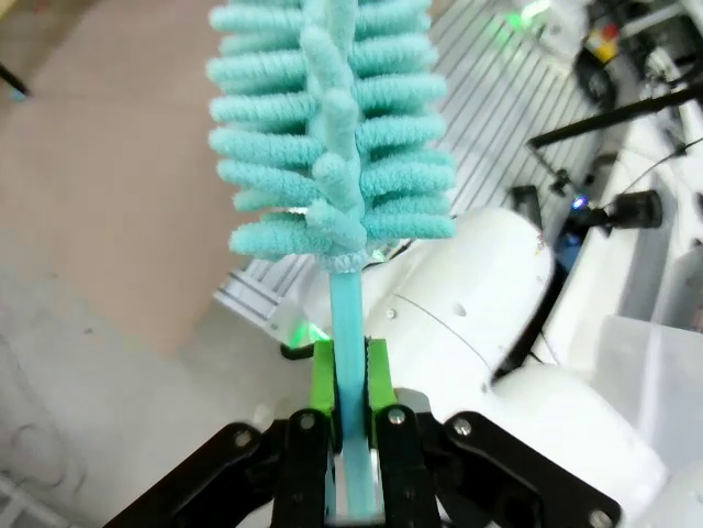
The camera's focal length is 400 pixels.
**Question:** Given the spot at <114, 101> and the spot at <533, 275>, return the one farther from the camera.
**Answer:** spot at <114, 101>

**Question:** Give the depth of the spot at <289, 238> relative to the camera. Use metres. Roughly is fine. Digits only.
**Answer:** 0.11

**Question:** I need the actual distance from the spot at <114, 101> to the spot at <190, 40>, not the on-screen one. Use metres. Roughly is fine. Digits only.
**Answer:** 0.13

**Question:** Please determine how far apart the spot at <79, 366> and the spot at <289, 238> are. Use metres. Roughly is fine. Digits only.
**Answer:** 1.45

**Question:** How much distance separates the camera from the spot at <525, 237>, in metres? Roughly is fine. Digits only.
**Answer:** 0.32

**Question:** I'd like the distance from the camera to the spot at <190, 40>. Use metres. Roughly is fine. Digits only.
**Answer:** 0.45

